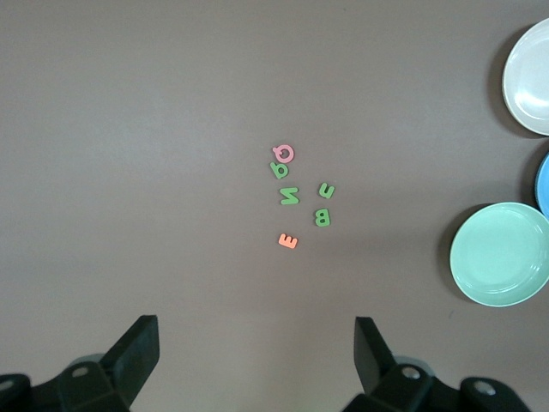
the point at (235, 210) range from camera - 24.6 inches
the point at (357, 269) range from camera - 25.2 inches
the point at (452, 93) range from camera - 23.5 inches
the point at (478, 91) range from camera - 23.5 inches
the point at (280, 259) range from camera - 25.1 inches
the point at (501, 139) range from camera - 23.9 inches
